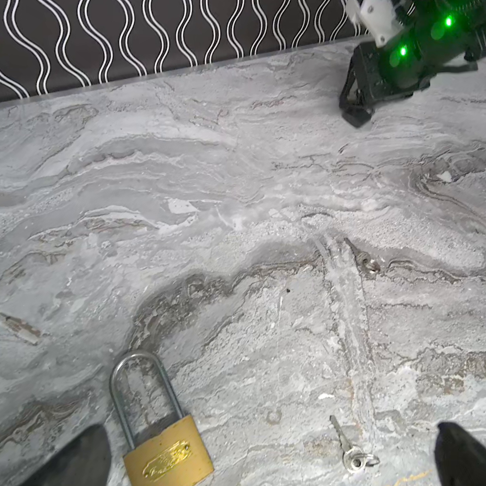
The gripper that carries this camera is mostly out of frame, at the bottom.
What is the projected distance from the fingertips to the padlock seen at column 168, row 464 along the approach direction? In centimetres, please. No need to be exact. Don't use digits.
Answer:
ten centimetres
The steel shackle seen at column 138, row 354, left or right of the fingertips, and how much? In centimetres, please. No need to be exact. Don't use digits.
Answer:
left: twelve centimetres
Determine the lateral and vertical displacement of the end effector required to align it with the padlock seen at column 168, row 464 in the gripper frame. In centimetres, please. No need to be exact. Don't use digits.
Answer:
left: eight centimetres and down: sixteen centimetres
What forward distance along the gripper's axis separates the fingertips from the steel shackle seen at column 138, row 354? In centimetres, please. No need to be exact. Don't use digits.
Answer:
seventeen centimetres
